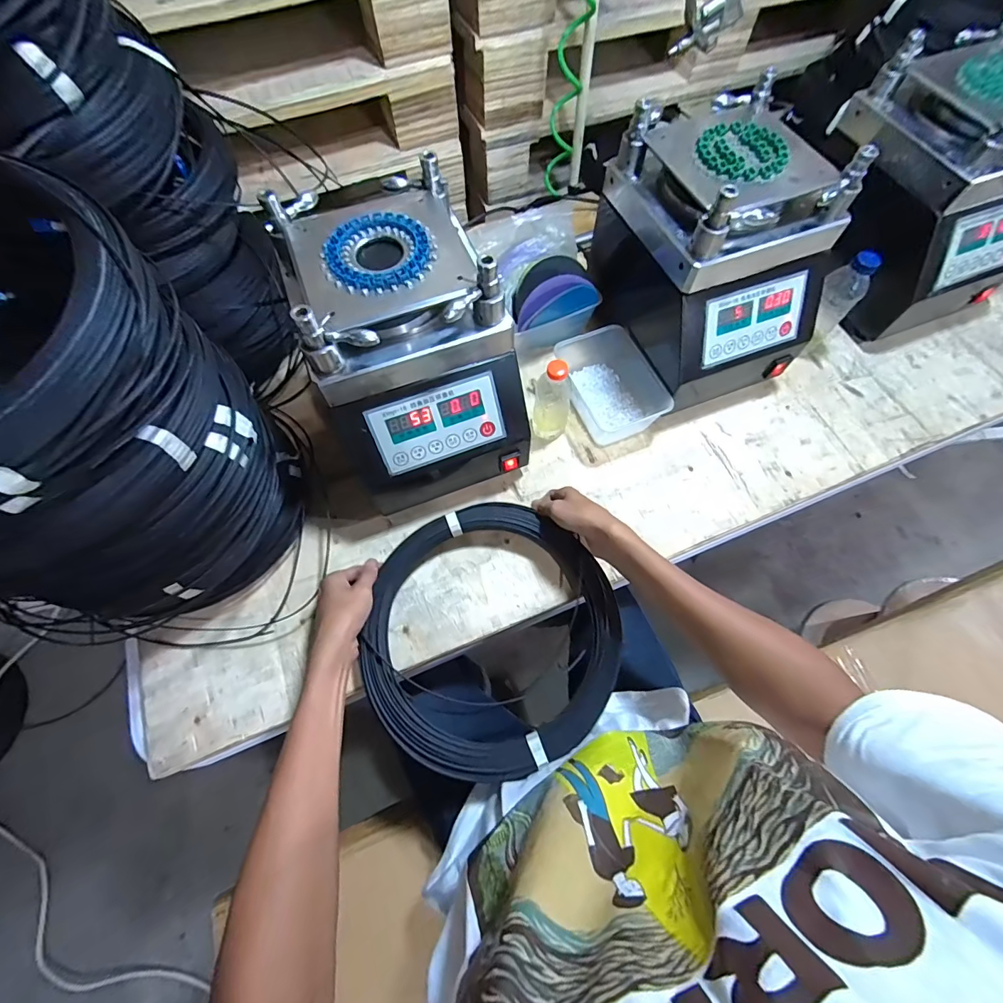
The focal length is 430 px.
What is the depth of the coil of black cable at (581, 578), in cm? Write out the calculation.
Edge pixels: (494, 502), (494, 785)
Actual size: about 35.0 cm
Apparent size = 785 - 502 = 283 px
Distance = focal length * actual size / apparent size = 430 * 35.0 / 283 = 53.2 cm
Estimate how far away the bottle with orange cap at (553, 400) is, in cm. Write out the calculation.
Edge pixels: (556, 358), (547, 442)
Actual size: about 12.1 cm
Apparent size = sqrt((556 - 547)^2 + (442 - 358)^2) = 84 px
Distance = focal length * actual size / apparent size = 430 * 12.1 / 84 = 61.9 cm
